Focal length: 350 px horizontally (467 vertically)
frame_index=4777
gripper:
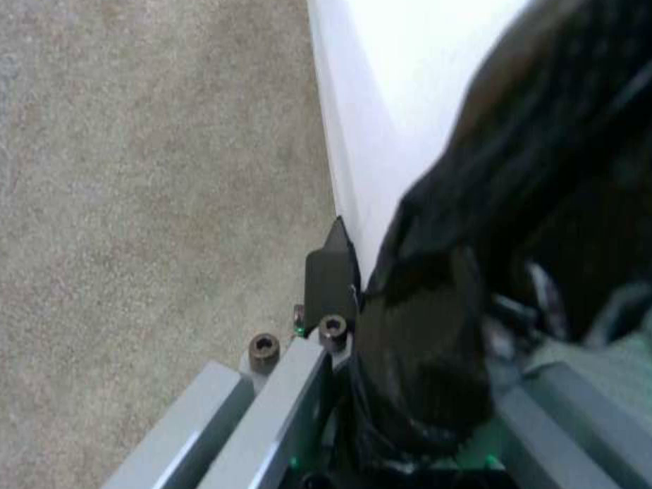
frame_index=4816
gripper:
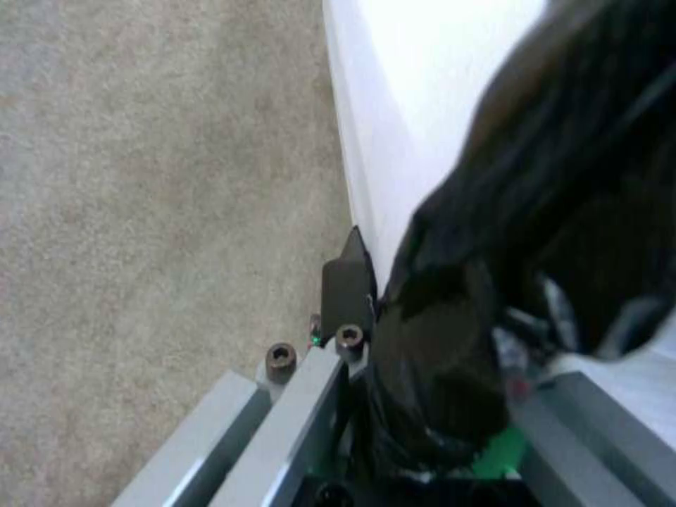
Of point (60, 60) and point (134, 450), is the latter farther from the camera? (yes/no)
yes

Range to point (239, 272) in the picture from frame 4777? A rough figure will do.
31 cm

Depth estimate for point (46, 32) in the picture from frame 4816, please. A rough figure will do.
23 cm

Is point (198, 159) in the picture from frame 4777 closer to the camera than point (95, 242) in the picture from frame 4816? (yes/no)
no

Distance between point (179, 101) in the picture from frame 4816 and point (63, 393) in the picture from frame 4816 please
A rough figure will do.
19 cm

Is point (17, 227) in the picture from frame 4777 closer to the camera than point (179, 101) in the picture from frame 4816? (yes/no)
yes

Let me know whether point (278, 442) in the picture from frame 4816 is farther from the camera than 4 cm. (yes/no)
yes

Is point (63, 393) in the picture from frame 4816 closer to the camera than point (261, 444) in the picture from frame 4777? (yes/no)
no

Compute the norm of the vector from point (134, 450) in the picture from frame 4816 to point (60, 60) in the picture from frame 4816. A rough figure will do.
23 cm

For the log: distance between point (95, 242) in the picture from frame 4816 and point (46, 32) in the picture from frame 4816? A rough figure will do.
11 cm

